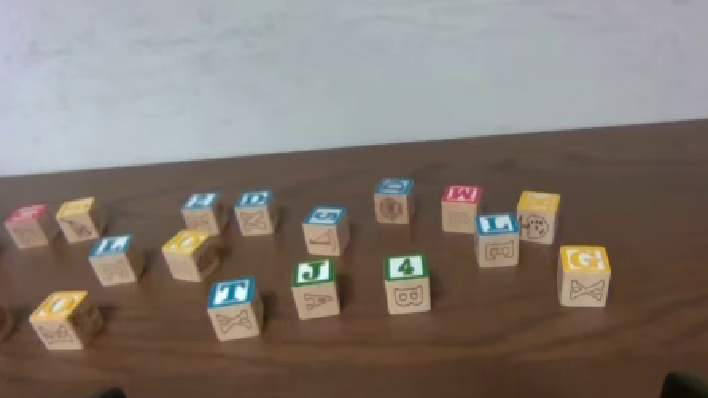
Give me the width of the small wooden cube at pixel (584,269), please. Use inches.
1.3

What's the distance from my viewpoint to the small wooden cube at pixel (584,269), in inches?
13.3

